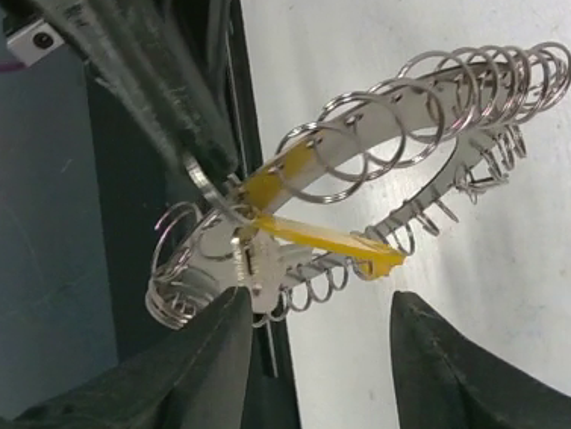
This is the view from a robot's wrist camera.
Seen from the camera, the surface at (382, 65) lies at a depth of 41.6 cm.
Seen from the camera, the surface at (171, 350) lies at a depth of 10.2 cm.
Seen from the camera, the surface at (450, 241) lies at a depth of 38.5 cm.
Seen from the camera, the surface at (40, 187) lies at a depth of 55.6 cm.
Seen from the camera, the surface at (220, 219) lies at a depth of 15.3 cm.
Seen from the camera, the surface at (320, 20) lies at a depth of 44.1 cm.
